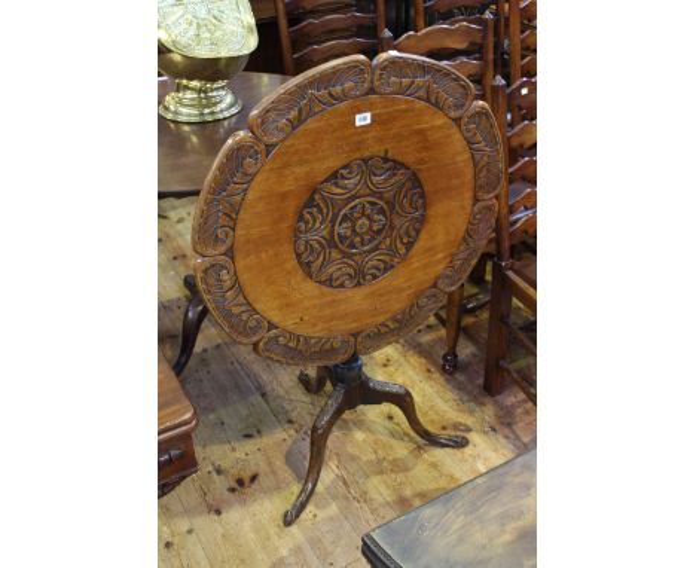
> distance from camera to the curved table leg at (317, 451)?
2.92 meters.
